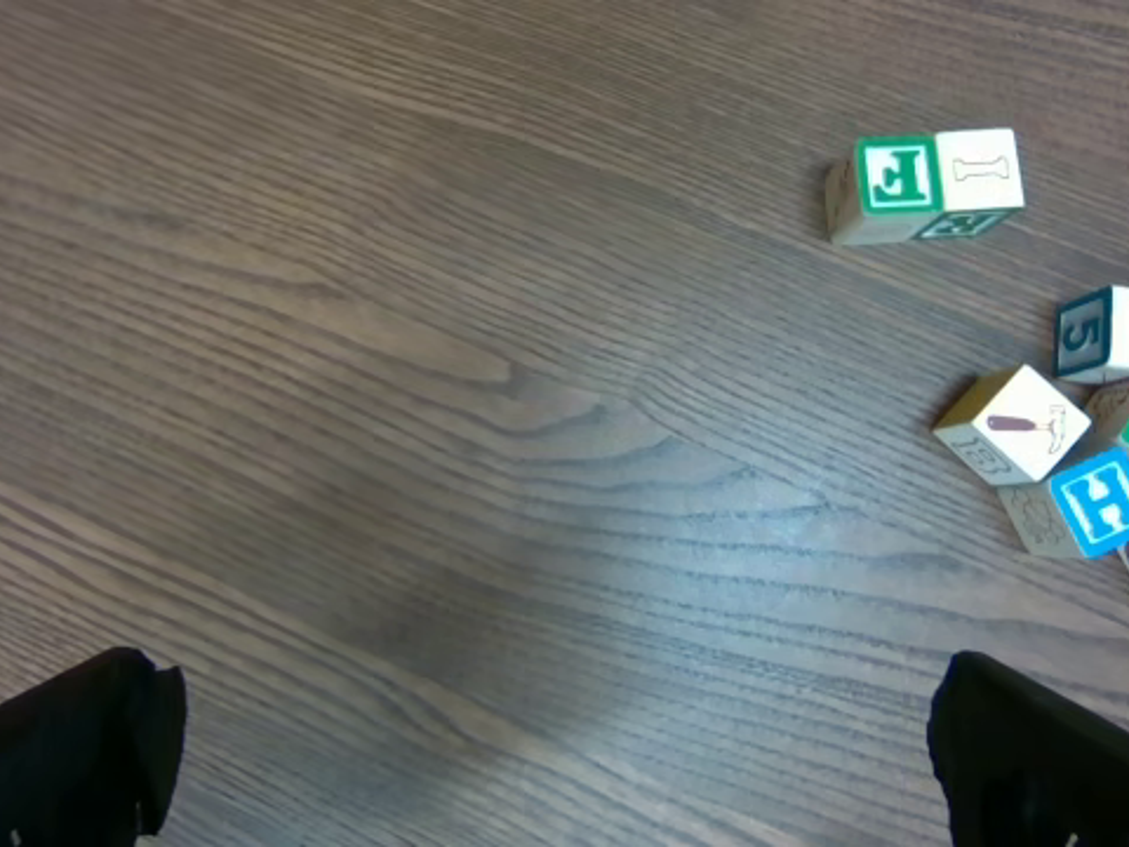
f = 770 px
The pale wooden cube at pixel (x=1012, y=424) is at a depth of 0.265 m.
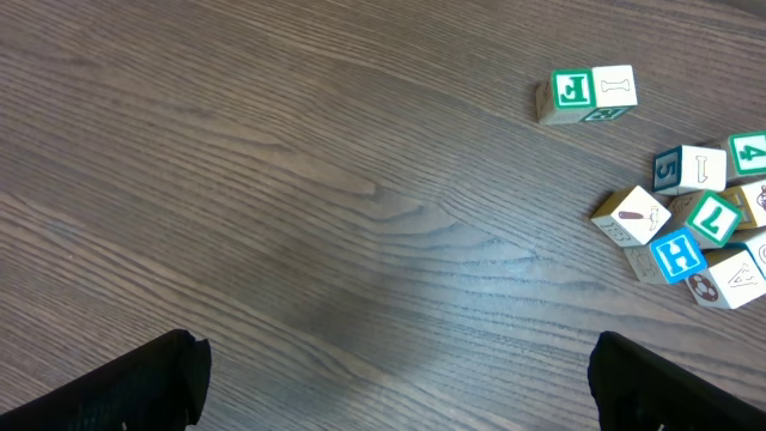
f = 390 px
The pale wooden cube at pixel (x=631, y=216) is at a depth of 0.265 m.
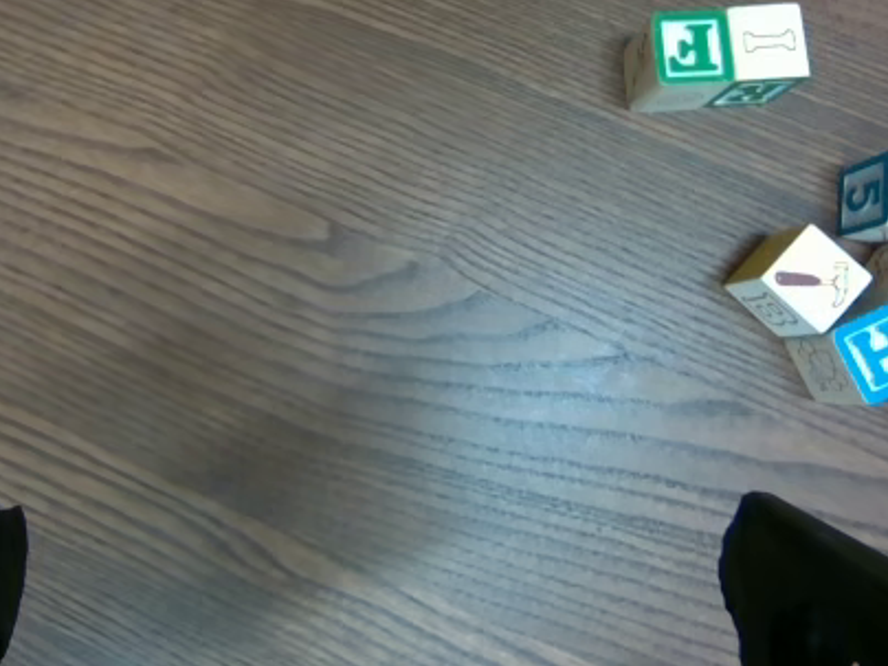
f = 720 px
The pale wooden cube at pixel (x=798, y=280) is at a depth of 0.265 m.
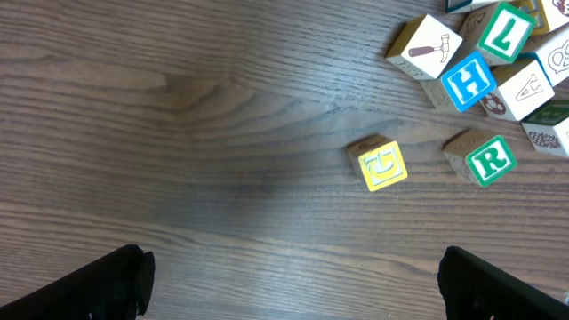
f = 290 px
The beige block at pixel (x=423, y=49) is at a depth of 0.189 m.
